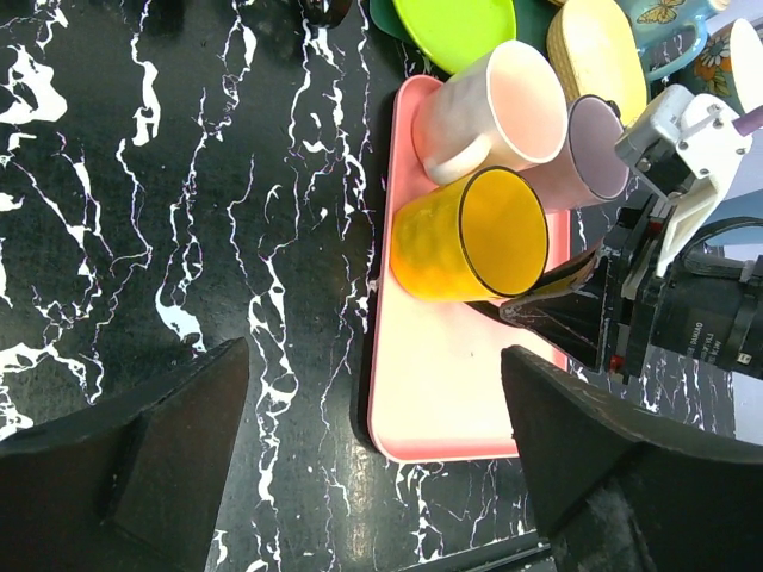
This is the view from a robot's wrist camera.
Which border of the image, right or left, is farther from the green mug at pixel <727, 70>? Left
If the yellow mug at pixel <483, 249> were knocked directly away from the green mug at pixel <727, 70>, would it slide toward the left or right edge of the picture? Left
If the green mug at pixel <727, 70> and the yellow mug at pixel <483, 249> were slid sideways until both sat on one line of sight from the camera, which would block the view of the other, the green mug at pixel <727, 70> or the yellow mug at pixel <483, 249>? The yellow mug
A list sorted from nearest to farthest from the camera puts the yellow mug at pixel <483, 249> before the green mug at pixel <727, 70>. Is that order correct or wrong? Correct
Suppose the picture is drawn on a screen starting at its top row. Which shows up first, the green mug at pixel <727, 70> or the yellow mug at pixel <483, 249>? The green mug
